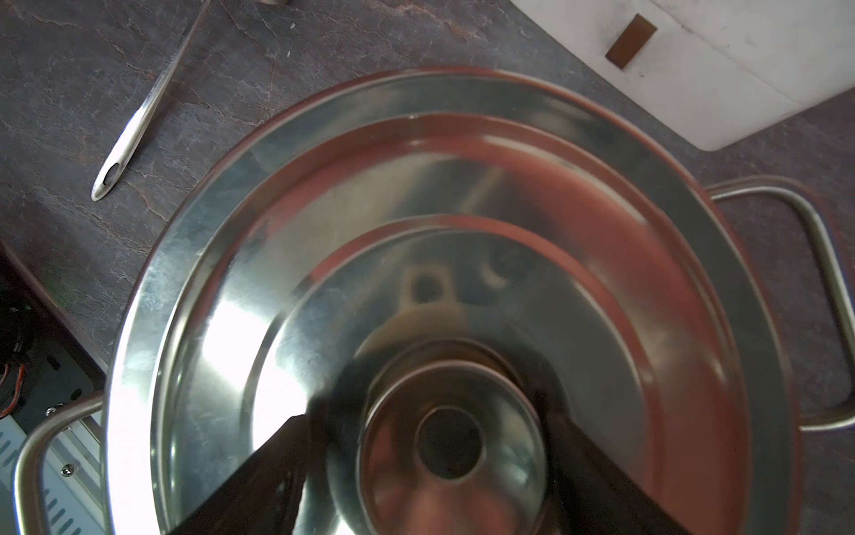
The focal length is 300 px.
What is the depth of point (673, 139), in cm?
29.8
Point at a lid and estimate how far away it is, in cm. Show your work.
Pixel: (292, 313)
Opposite edges: (131, 303), (761, 301)
Size in the image = √((761 - 131)² + (303 - 301)²) = 630 px
Physical size ≈ 24.2 cm
Distance = focal length · physical size / size in the image = 300 · 24.2 / 630 = 11.5 cm
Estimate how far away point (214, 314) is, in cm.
12.0
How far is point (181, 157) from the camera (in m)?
0.29
